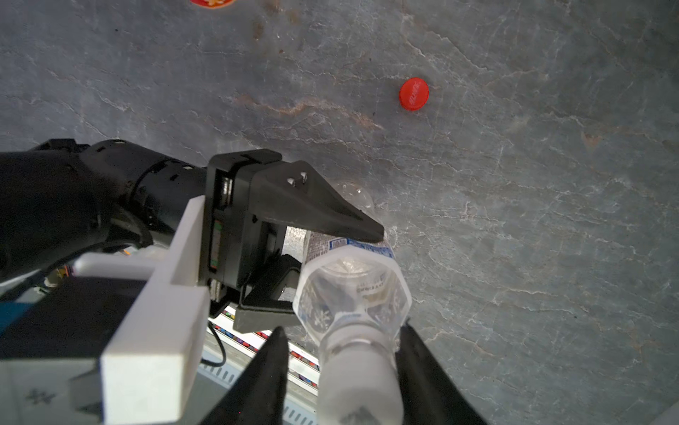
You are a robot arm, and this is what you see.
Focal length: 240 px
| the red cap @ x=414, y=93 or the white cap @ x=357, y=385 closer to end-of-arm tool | the white cap |
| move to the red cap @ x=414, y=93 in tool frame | 7.3 cm to the right, then 7.5 cm up, then 20.6 cm forward |
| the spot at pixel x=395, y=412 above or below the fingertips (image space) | below |
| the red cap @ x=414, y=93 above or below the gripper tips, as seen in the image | above |
